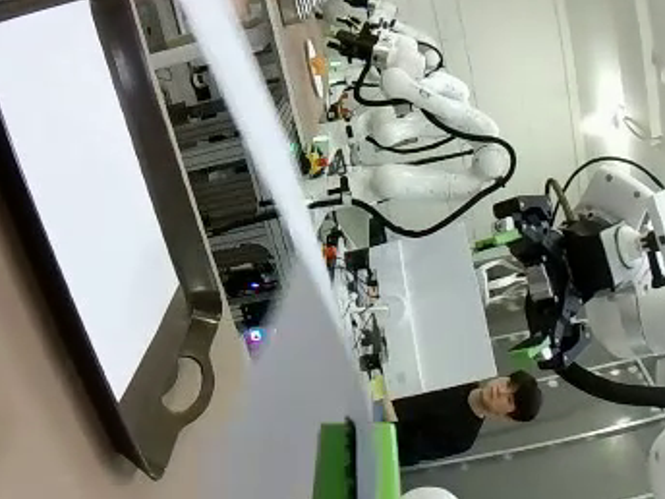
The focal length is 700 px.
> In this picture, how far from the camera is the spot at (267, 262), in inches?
102 in
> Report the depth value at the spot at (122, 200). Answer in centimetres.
60 cm
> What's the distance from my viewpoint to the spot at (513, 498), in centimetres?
388 cm
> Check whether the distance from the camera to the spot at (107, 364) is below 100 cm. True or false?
true
